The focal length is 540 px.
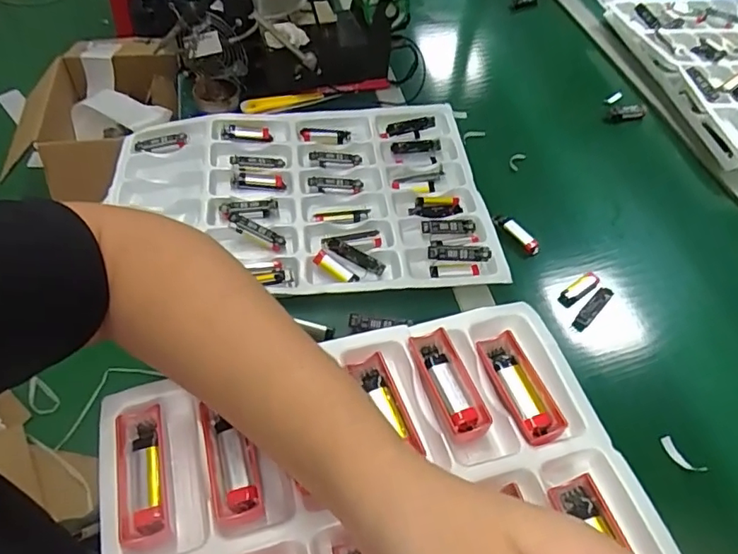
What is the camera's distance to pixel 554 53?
117.5cm

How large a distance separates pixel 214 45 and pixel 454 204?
389 millimetres

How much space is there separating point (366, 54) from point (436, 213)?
0.315 meters

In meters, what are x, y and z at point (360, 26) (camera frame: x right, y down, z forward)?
(-0.012, -0.375, 0.812)

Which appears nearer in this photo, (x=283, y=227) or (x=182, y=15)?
(x=283, y=227)

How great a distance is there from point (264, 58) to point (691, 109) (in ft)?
2.217

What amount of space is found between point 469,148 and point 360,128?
0.549 ft

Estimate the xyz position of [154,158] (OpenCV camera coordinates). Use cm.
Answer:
(-28.9, -15.9, 72.9)

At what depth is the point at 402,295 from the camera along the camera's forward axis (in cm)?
59.7

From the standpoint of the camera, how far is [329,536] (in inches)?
12.21

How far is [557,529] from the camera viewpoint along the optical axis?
20.0 cm

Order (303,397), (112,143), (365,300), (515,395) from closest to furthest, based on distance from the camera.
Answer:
(303,397), (515,395), (365,300), (112,143)

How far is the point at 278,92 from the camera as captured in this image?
85.3 cm

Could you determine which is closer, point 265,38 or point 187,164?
point 187,164

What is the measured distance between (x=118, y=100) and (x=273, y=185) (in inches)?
44.02

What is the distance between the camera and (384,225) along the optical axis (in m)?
0.653

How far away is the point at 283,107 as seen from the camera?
822 millimetres

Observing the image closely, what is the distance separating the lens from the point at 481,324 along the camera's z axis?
41.4 cm

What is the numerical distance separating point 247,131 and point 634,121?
61.1 cm

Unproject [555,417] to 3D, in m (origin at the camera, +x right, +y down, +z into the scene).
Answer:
(0.125, 0.094, 0.361)

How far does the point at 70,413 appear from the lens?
4.404 ft

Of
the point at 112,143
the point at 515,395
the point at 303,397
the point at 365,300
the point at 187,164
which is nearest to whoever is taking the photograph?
the point at 303,397

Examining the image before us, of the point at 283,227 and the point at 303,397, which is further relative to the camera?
the point at 283,227
